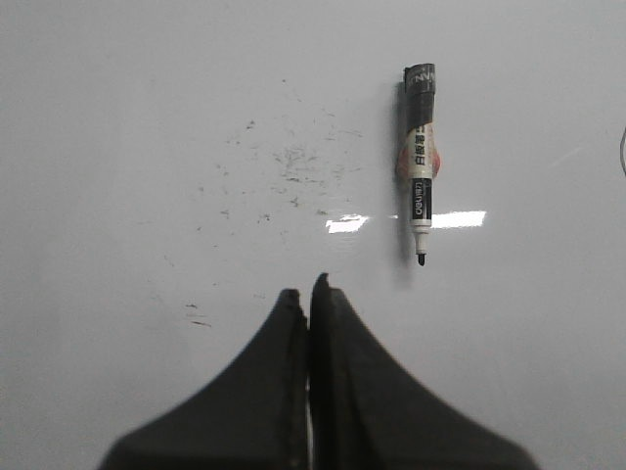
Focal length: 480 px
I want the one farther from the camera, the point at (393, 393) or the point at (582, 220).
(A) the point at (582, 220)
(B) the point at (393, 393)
A

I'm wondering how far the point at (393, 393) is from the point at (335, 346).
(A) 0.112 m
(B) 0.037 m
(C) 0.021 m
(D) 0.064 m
C

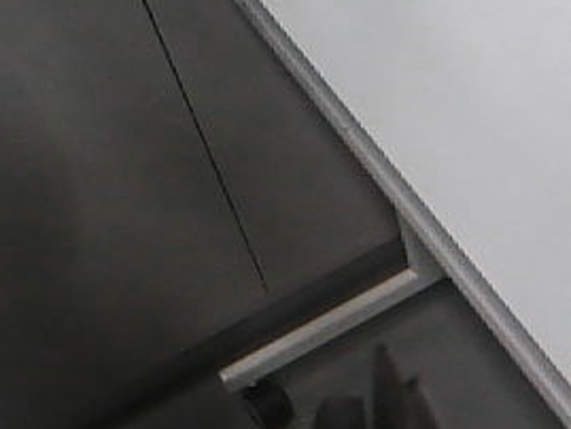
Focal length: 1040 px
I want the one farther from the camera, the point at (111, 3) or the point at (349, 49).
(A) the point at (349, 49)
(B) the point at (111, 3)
B

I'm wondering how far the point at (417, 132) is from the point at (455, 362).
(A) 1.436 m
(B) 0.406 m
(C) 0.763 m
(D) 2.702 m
C

